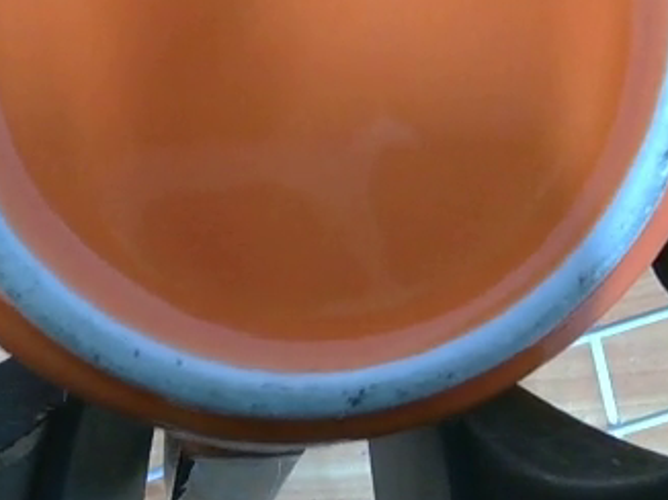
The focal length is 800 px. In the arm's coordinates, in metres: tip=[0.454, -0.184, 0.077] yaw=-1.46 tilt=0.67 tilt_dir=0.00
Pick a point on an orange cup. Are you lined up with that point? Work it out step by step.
Orange cup: at (273, 27)
Where the gripper would land, going straight down: (245, 222)
Offset right in the picture ≈ -0.005 m (measured parallel to the ground, though from here the point appears right of the landing spot)
Offset up in the picture ≈ 0.049 m
Picture right, in the arm's axes = (cos(yaw), sin(yaw)) = (cos(-1.46), sin(-1.46)) = (0.111, -0.994)
Picture up, in the arm's axes = (-sin(yaw), cos(yaw)) = (0.994, 0.111)
Move = offset right * picture right + offset up * picture up = -0.005 * (0.111, -0.994) + 0.049 * (0.994, 0.111) = (0.048, 0.010) m
Target = tip + move = (0.454, -0.184) + (0.048, 0.010) = (0.502, -0.174) m
Distance to move = sqrt(0.048^2 + 0.010^2) = 0.049 m
Lined up (within 0.02 m)? 0.049 >= 0.02, so no
